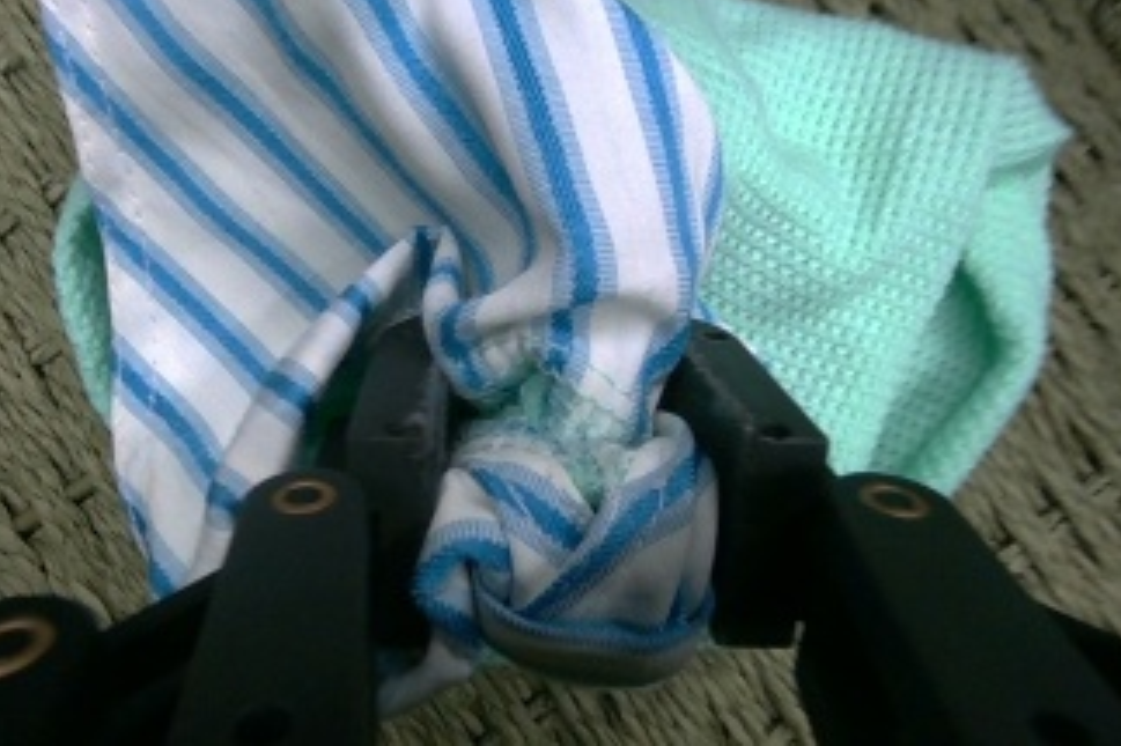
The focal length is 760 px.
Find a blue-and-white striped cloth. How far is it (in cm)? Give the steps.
Location: (314, 161)
Edge pixels: (112, 312), (692, 312)
Span in pixels = 692 − 112 = 580 px
True span ≈ 7.2 cm
Depth = focal length × true span ÷ span in pixels = 760 × 7.2 ÷ 580 = 9.4 cm
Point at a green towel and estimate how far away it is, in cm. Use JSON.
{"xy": [893, 130], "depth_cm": 10.2}
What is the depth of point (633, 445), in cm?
8.5
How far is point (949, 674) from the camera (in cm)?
5.0
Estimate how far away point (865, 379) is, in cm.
10.4
